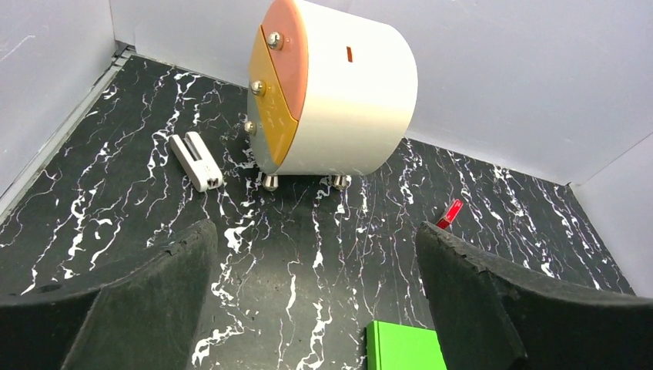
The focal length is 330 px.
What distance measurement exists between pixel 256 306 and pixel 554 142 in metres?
0.81

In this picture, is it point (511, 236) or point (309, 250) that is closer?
point (309, 250)

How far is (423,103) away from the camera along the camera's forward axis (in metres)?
0.73

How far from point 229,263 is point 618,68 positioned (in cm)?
83.4

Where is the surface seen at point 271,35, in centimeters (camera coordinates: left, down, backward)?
(6.2, -19.4, -42.2)

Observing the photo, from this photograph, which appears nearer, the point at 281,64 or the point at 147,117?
the point at 281,64

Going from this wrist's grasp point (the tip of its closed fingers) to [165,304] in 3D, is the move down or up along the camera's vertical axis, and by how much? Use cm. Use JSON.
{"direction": "down", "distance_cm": 1.7}

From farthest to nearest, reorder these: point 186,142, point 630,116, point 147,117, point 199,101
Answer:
point 630,116
point 199,101
point 147,117
point 186,142

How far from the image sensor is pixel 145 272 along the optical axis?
8.9cm

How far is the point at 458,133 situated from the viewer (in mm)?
795

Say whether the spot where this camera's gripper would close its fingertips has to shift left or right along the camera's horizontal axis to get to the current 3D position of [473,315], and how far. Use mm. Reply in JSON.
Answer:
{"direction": "right", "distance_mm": 46}

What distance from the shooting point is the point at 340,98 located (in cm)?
39.7

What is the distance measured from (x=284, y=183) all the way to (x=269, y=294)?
195 mm

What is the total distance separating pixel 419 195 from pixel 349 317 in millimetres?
309

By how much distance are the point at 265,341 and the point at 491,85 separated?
661 millimetres

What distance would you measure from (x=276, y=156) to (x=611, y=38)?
67.9 cm

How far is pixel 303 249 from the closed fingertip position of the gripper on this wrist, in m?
0.35

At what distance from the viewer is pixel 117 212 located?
43.0 cm

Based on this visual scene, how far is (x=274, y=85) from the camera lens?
1.449 ft

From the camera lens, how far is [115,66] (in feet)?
1.97

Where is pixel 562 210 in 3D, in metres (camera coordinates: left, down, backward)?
(-0.597, 0.056, -0.812)

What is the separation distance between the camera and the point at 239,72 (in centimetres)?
67.1

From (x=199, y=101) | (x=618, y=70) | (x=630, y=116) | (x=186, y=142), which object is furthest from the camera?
(x=630, y=116)

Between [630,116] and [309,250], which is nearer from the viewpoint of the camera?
[309,250]

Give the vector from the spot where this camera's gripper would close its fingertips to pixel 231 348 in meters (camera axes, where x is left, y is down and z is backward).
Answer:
(0.099, 0.165, -0.228)

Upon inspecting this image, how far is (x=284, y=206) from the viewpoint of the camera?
1.735 ft

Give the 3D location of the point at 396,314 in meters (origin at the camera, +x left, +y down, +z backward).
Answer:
(-0.109, 0.181, -0.479)
